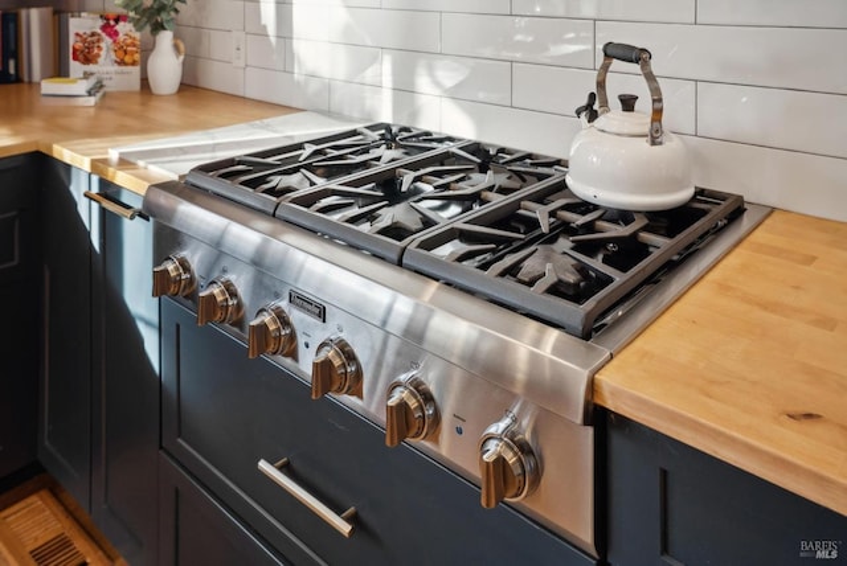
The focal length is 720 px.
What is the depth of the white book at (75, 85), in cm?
205.1
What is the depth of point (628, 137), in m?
1.050
